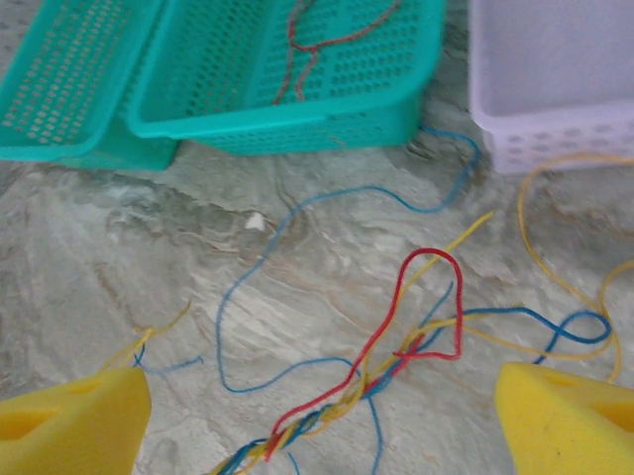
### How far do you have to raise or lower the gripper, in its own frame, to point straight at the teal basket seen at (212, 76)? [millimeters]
Up: 53 millimeters.

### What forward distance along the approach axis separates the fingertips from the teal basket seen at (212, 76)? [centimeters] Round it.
Roughly 36 centimeters.

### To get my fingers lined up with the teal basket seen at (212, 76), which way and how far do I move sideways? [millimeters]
Left: 109 millimeters.

